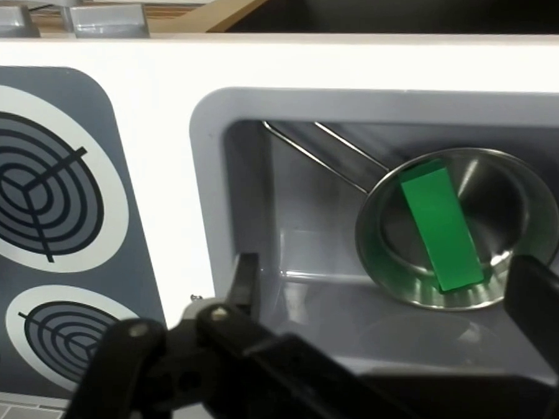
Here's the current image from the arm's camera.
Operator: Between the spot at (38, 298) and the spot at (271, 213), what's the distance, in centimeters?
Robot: ~16.3 centimeters
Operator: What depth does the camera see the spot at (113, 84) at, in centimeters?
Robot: ~21.5 centimeters
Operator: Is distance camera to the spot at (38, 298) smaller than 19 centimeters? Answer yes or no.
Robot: No
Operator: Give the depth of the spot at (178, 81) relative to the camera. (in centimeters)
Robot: ~20.9 centimeters
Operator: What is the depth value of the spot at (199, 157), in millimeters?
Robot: ~226 millimeters
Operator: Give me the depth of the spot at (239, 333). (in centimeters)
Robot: ~10.8 centimeters
